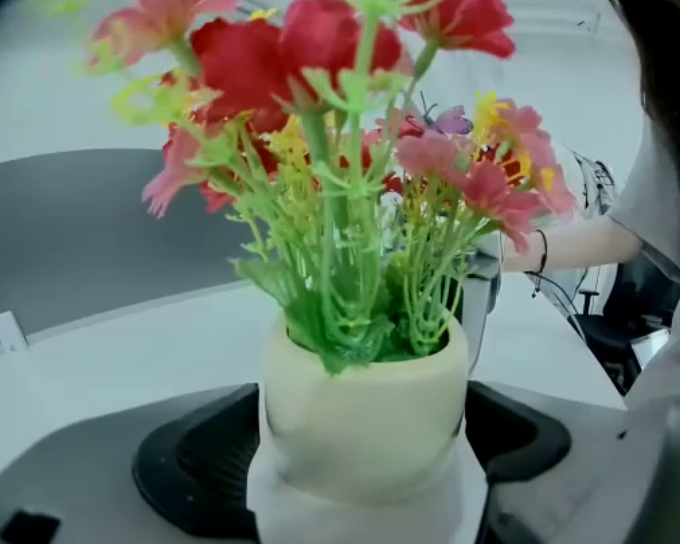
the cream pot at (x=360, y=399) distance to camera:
56 mm
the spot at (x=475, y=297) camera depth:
126 mm
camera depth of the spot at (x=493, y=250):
142 mm
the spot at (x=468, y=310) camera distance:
120 mm
